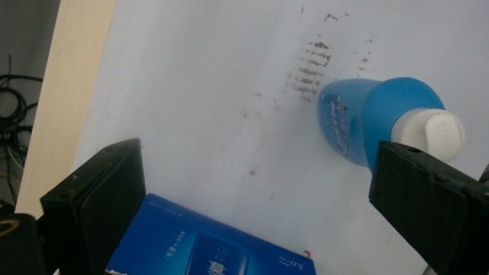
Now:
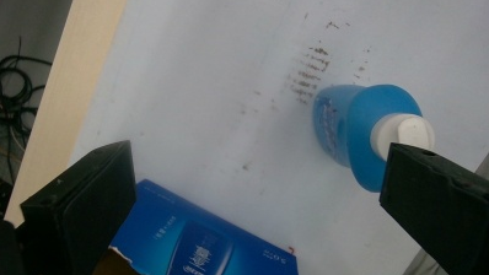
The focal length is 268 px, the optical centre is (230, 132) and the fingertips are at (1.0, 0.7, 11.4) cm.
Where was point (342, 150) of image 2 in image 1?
[356, 149]
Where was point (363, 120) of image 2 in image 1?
[382, 118]
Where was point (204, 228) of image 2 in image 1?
[216, 241]
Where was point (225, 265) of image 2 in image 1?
out of view
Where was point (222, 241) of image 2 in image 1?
[236, 252]
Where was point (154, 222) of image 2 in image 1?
[162, 240]
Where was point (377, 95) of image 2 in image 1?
[395, 89]
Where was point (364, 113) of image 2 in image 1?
[381, 110]
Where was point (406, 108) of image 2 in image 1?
[428, 102]
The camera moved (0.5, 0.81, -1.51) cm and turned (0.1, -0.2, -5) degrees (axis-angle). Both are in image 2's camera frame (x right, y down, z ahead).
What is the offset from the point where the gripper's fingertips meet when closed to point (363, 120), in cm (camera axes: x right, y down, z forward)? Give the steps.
In image 1: (382, 118)
Lens distortion: small
With the camera's turn undone = (382, 118) rotated by (-0.1, 0.2, 5) degrees = (384, 132)
Shift in x = 384 − 363 = 21 px
Pixels from centre = 384 − 230 = 154 px
Depth = (focal length × move right − pixels from centre × move ahead) ÷ shift = (268 × 0.5 − 154 × (-1.51)) ÷ 21 = (134 − (-232.54)) ÷ 21 = 366.54 ÷ 21 = 17.5 cm
Right of the camera = (x − centre x) × depth ÷ focal length = (363 − 230) × 17.5 ÷ 268 = 8.7 cm
Down from the camera = (y − centre y) × depth ÷ focal length = (120 − 132) × 17.5 ÷ 268 = -0.8 cm
Offset = (right, down, depth) − fingertips = (8.7, -0.8, 17.5) − (1.0, 0.7, 11.4) = (7.7, -1.5, 6.1) cm
Would the fingertips close on that exact spot? no
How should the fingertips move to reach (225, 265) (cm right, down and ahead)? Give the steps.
In image 1: out of view, so can't triangulate
Estimated depth ≈ 29.1 cm
Right of the camera ≈ -0.5 cm
Down from the camera ≈ 14.6 cm
Offset = (right, down, depth) − fingertips = (-0.5, 14.6, 29.1) − (1.0, 0.7, 11.4) = (-1.5, 13.9, 17.7) cm
Would the fingertips close on that exact spot? no
